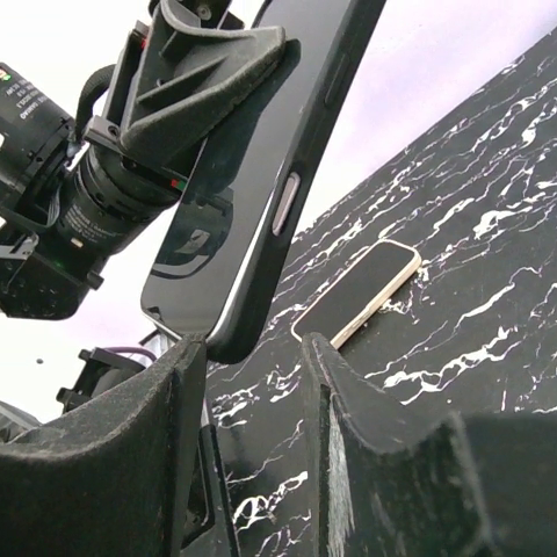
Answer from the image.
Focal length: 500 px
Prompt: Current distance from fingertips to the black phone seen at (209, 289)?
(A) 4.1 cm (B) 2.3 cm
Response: B

